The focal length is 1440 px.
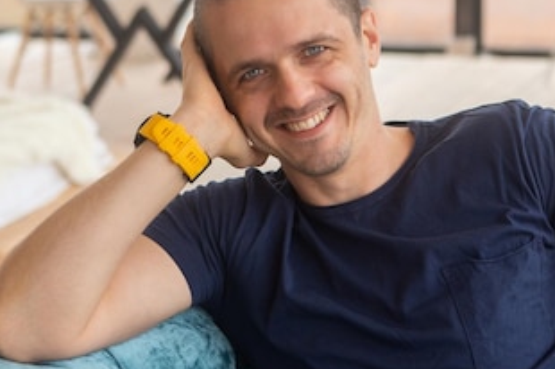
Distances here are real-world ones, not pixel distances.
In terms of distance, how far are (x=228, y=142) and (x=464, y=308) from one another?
1.19 ft

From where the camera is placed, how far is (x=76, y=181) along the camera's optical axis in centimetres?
415

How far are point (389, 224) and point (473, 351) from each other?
192 mm

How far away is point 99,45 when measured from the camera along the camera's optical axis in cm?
665

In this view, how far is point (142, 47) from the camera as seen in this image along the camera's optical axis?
6.83m

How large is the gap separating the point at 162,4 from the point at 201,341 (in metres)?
5.25

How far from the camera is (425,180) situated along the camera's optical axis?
5.83 ft

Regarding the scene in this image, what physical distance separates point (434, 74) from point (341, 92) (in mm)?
4312

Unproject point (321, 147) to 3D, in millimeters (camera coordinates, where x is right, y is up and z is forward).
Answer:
(53, 44, 1751)

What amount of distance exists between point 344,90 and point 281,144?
0.10 meters

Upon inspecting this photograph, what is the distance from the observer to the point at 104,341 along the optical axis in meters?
1.65

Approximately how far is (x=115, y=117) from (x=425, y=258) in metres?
4.13

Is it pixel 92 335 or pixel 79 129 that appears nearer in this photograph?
pixel 92 335

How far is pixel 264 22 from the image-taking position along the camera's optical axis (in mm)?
1756

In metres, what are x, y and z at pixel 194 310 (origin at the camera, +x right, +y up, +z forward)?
(-0.10, -0.16, 1.80)

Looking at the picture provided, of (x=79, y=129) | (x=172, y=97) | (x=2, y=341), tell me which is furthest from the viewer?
(x=172, y=97)

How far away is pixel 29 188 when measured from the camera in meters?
4.00

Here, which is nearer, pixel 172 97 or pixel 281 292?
pixel 281 292

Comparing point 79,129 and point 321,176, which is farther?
point 79,129

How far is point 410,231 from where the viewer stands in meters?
1.74

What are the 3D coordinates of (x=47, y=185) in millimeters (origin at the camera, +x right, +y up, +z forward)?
(-648, -3, 4085)

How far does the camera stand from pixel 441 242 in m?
1.72

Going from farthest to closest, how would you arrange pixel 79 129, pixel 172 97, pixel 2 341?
1. pixel 172 97
2. pixel 79 129
3. pixel 2 341
